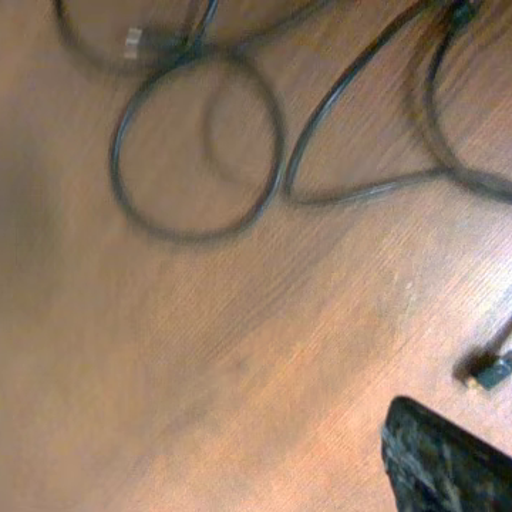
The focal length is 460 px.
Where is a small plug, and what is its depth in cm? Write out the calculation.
Location: (489, 374)
Endpoints: (468, 387), (510, 363)
Apparent size = sqrt((510 - 468)**2 + (387 - 363)**2) = 48 px
Real size ~ 3.0 cm
Depth = focal length * real size / apparent size = 460 * 3.0 / 48 = 28.8 cm
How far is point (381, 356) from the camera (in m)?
0.315
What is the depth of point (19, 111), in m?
0.364
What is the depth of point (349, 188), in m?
0.310
